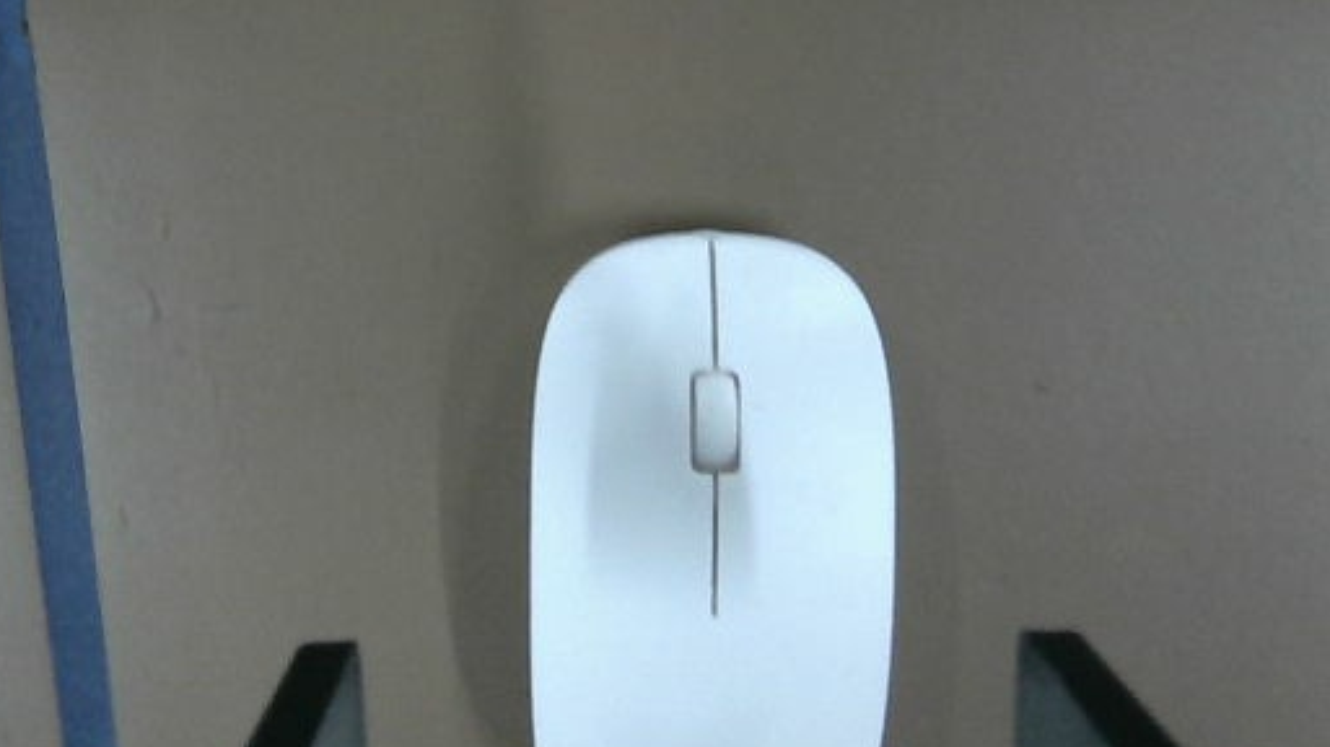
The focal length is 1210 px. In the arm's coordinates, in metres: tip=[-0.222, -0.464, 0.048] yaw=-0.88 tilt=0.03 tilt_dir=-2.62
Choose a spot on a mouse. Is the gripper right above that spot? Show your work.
Mouse: at (711, 421)
Where the gripper would land: (667, 565)
Offset right in the image: about 0.007 m
Offset up in the image: about 0.024 m
Image right, in the arm's axes = (cos(yaw), sin(yaw)) = (cos(-0.88), sin(-0.88)) = (0.637, -0.771)
Image up, in the arm's axes = (-sin(yaw), cos(yaw)) = (0.771, 0.637)
Move = offset right * image right + offset up * image up = 0.007 * (0.637, -0.771) + 0.024 * (0.771, 0.637) = (0.023, 0.010) m
Target = tip + move = (-0.222, -0.464) + (0.023, 0.010) = (-0.199, -0.454) m
Distance to move = sqrt(0.023^2 + 0.010^2) = 0.025 m
Lined up (within 0.02 m)? 0.025 >= 0.02, so no
